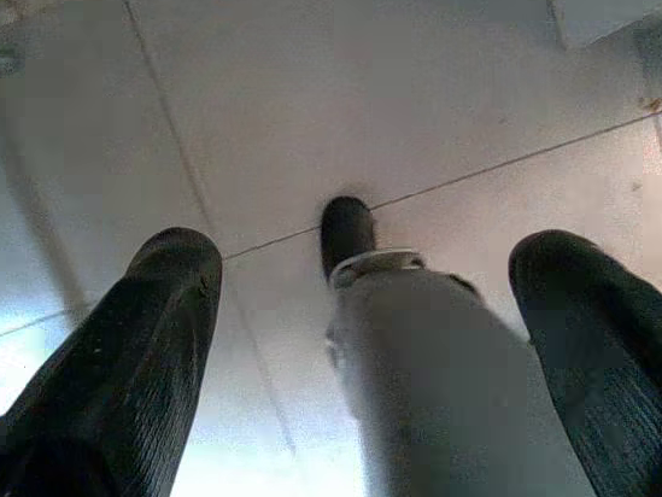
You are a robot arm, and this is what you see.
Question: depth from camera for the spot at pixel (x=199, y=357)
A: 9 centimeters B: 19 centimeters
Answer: A

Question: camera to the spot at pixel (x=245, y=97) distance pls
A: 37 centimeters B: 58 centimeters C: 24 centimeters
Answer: B

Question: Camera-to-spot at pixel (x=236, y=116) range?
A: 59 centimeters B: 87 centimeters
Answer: A

